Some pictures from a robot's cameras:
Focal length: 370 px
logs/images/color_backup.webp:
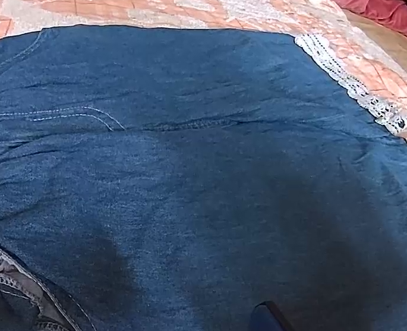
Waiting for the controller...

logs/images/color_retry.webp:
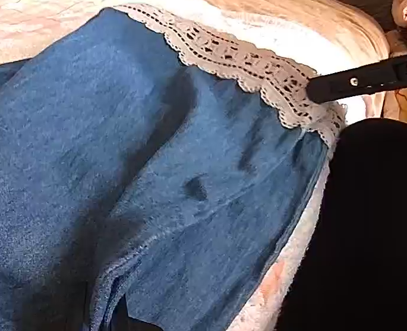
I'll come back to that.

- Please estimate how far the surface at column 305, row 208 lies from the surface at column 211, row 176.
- Approx. 7.9 centimetres.
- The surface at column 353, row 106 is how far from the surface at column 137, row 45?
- Approx. 25.4 centimetres.
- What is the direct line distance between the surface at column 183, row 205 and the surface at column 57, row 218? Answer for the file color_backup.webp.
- Approx. 7.6 centimetres.
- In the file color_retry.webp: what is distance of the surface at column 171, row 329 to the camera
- Approx. 12.7 centimetres.
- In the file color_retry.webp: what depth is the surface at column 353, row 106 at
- Approx. 38.5 centimetres.
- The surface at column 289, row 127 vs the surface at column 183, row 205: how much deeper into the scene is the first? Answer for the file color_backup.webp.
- Approx. 9.9 centimetres.
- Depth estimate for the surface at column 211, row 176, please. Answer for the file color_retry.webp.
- Approx. 17.7 centimetres.
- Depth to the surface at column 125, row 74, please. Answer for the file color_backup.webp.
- Approx. 28.8 centimetres.
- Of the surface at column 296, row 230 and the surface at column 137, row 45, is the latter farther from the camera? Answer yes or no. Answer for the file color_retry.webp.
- Yes.
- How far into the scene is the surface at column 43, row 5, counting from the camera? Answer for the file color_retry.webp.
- Approx. 38.6 centimetres.
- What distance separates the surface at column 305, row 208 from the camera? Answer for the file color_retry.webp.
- Approx. 22.3 centimetres.
